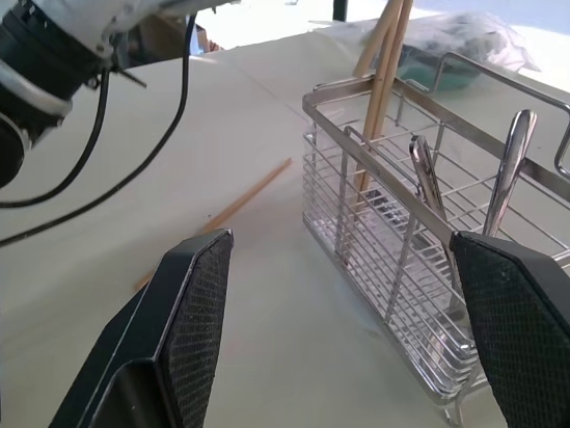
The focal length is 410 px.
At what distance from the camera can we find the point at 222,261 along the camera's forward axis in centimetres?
9.5

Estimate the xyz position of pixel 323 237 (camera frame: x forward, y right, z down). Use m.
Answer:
(0.385, 0.036, 0.022)

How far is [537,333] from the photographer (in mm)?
67

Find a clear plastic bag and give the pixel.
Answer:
(470,38)

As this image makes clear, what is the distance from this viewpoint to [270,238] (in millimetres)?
394

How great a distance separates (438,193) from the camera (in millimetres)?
224

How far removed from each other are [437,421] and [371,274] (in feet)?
0.388

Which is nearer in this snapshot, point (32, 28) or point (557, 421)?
point (557, 421)

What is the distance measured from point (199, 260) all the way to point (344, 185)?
0.227 m

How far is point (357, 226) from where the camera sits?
326 mm

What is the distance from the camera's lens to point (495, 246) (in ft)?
0.274

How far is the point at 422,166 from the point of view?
0.695 feet

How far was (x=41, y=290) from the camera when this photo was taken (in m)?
0.350

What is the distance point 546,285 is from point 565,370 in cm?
1.4

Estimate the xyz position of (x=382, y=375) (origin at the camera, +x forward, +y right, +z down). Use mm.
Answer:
(285, 68, 113)

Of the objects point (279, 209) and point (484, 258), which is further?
point (279, 209)

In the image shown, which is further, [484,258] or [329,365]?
[329,365]

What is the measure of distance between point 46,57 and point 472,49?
607 mm
